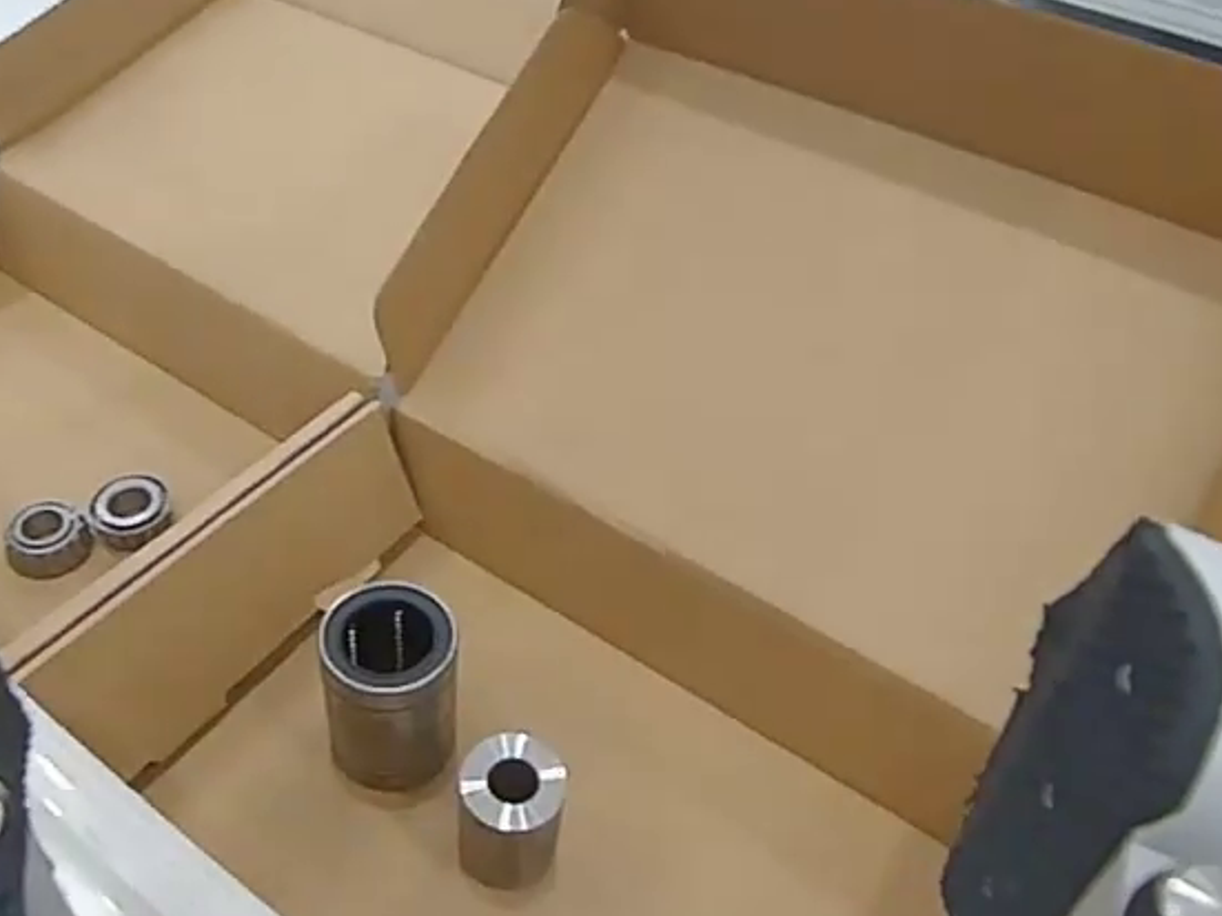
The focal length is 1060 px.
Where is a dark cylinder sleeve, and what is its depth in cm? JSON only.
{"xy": [389, 688], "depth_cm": 36.9}
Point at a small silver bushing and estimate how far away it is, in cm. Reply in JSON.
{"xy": [517, 817], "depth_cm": 35.8}
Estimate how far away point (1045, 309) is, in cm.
39.5
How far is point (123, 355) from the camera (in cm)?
59.1
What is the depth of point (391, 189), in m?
0.562
